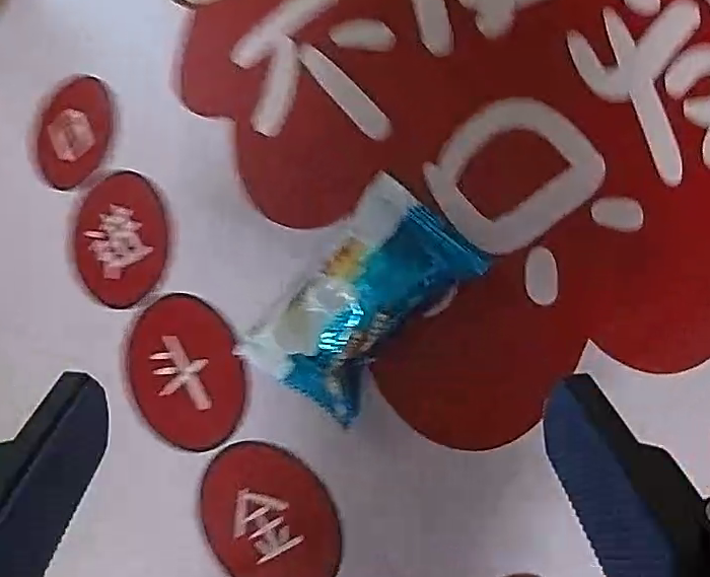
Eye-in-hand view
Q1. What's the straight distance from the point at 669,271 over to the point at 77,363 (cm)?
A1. It comes to 23.2 cm.

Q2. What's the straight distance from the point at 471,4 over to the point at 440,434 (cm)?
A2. It comes to 16.0 cm.

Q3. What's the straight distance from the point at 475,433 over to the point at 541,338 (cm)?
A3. It comes to 3.7 cm.

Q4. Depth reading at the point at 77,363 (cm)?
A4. Depth: 24.6 cm.

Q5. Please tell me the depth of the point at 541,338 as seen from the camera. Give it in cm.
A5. Somewhere near 19.7 cm.

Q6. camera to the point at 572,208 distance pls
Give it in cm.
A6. Looks like 20.0 cm.

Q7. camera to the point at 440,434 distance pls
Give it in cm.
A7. I'd say 20.1 cm.

